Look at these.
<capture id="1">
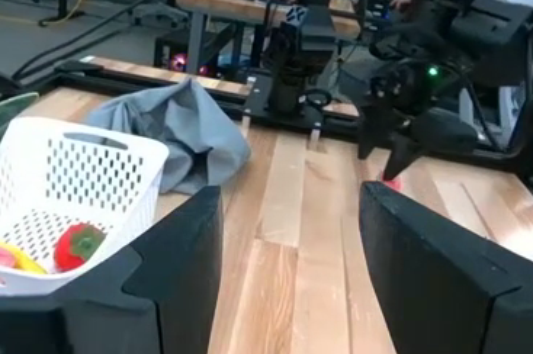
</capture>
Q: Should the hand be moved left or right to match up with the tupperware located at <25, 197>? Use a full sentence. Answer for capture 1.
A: For alignment with the tupperware located at <25, 197>, the direction of travel is left.
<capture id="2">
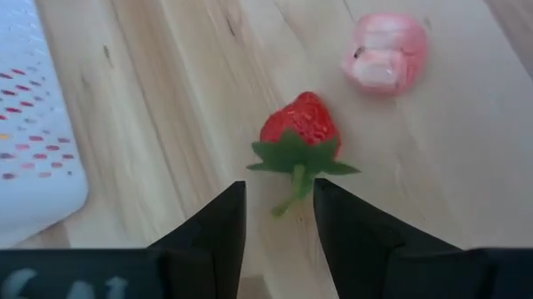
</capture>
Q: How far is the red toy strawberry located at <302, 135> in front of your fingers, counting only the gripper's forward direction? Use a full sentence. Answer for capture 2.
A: For the fingertips to be even with the red toy strawberry located at <302, 135>, the arm must advance 1.6 cm.
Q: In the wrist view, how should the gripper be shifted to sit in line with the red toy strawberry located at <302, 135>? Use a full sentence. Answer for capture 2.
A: Aligning the claw with the red toy strawberry located at <302, 135> in the gripper frame takes 1.1 cm to the right and 1.7 cm up.
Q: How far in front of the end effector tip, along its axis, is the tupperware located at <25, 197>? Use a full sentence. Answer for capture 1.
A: The gripper's remaining advance to be level with the tupperware located at <25, 197> is 29.7 cm.
